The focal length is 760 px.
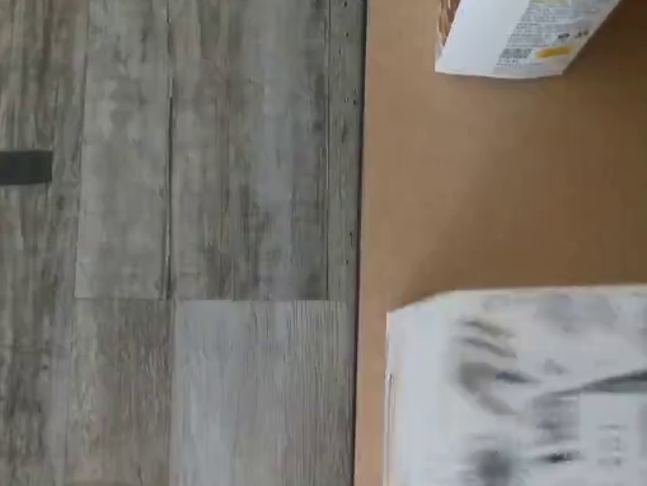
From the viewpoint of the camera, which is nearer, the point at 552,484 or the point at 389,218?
the point at 552,484

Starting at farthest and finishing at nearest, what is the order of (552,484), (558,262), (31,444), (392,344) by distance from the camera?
(31,444), (558,262), (392,344), (552,484)

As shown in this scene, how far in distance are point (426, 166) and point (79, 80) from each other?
0.208 metres

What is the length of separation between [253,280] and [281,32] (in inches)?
5.49

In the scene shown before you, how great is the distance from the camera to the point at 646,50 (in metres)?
0.343

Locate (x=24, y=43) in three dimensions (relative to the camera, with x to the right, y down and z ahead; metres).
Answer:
(-0.165, -0.110, 0.436)

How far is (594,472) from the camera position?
15.1cm

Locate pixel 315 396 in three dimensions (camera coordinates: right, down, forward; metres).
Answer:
(-0.004, 0.081, 0.408)

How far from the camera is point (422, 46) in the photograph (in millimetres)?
349

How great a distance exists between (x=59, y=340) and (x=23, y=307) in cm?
2.6

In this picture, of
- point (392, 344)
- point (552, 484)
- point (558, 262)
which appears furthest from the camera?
point (558, 262)

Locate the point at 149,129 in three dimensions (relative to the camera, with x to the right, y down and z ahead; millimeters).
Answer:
(-95, -62, 427)

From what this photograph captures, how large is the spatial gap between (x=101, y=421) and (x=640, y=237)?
11.16 inches

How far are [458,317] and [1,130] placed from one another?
34.8 centimetres

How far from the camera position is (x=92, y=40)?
43.4cm

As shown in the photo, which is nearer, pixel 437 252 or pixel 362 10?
pixel 437 252

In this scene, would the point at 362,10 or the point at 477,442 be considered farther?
the point at 362,10

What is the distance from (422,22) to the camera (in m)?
0.350

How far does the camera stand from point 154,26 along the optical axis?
434 millimetres

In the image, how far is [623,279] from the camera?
1.093 feet

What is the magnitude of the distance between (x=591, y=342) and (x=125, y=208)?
316 millimetres

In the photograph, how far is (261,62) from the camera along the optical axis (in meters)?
0.430

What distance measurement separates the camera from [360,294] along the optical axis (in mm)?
341
